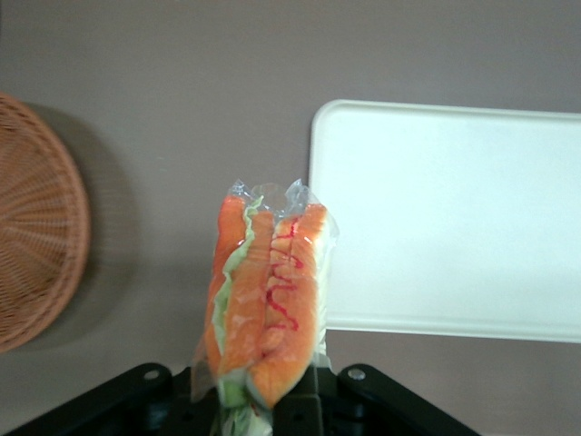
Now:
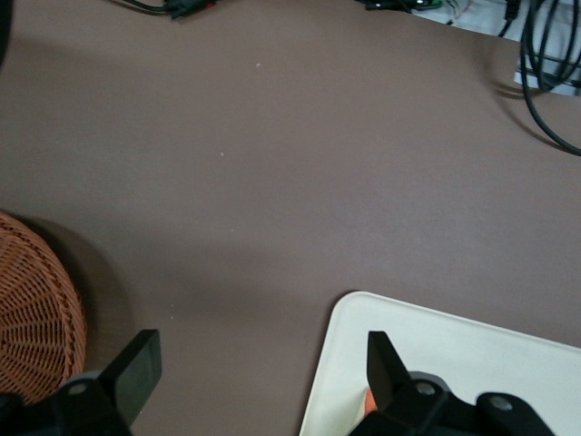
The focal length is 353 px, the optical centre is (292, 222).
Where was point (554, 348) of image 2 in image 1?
[534, 120]
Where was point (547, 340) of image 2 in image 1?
[527, 114]
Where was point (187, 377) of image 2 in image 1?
[191, 223]
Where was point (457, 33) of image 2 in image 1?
out of view
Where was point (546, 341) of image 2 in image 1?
[525, 116]
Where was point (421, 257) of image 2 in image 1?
[391, 59]
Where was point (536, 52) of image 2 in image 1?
out of view
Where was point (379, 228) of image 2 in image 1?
[344, 39]
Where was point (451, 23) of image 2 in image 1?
out of view
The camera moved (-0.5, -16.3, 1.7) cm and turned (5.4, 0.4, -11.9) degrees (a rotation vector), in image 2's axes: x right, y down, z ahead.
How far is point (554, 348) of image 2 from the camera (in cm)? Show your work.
Match in image 1: (534, 120)
Lens distortion: small
With the camera's turn undone = (534, 120) rotated by (-5.4, -0.4, 11.9) degrees = (539, 206)
Parallax in y = 206 - 348 = -142 px
Pixels from centre = 206 - 222 = -16 px
Depth = (focal length × move down - pixels from centre × move ahead) / parallax = (353 × (-16.3) - (-16) × 1.7) / (-142) = (-5753.9 - (-27.2)) / (-142) = -5726.7 / (-142) = 40.3 cm
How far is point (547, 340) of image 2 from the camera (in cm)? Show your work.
Match in image 1: (527, 114)
Lens distortion: small
With the camera's turn undone = (527, 114) rotated by (-5.4, -0.4, 11.9) degrees = (533, 199)
Parallax in y = 199 - 340 = -141 px
Pixels from centre = 199 - 222 = -23 px
Depth = (focal length × move down - pixels from centre × move ahead) / parallax = (353 × (-16.3) - (-23) × 1.7) / (-141) = (-5753.9 - (-39.1)) / (-141) = -5714.8 / (-141) = 40.5 cm
